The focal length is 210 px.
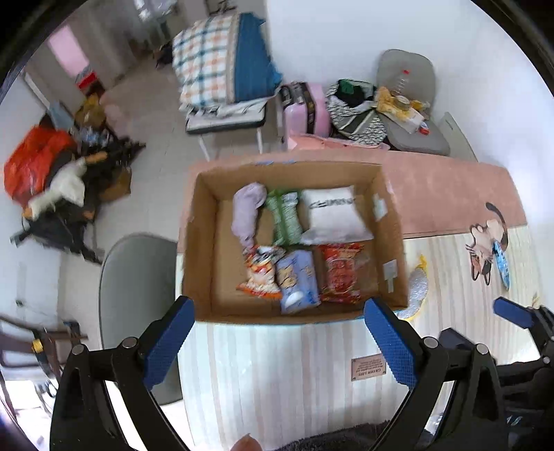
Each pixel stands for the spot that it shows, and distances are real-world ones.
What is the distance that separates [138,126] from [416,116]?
2.307 meters

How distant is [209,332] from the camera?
1.150ft

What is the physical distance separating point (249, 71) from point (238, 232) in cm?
83.1

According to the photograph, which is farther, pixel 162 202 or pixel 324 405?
pixel 162 202

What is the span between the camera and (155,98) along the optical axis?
174.0cm

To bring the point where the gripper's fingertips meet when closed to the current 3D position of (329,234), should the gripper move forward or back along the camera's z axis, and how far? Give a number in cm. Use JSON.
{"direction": "forward", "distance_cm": 21.6}

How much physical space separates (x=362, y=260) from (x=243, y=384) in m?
0.319

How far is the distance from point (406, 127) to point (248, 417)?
1.225 m

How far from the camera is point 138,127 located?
5.174ft

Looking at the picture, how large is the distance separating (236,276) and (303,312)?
135 mm

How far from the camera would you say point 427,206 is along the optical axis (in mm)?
403

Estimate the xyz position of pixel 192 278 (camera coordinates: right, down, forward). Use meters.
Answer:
(-0.132, 0.065, 0.302)

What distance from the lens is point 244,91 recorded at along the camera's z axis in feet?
2.652

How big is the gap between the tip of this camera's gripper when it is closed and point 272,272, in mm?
202

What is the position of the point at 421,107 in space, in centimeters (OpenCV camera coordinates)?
(79.1, -71.0, 81.4)

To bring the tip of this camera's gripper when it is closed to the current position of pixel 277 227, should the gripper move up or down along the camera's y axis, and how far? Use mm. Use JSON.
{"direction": "up", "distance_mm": 49}

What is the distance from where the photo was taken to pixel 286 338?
1.120 feet

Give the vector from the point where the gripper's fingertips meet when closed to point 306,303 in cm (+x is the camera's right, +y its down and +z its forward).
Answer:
(4.1, 6.6, 17.2)

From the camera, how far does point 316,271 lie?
36.6cm

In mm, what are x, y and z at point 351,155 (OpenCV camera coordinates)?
(173, -188, 456)

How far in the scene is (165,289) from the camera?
0.400 meters

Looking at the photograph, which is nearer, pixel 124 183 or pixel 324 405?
pixel 324 405

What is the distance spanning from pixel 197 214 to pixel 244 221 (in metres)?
0.083

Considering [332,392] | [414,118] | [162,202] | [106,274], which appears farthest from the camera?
[162,202]

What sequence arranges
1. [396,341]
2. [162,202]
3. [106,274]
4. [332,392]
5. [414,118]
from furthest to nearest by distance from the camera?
[162,202]
[414,118]
[332,392]
[106,274]
[396,341]

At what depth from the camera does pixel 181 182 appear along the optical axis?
1280 millimetres

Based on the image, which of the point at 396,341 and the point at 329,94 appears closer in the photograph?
the point at 396,341
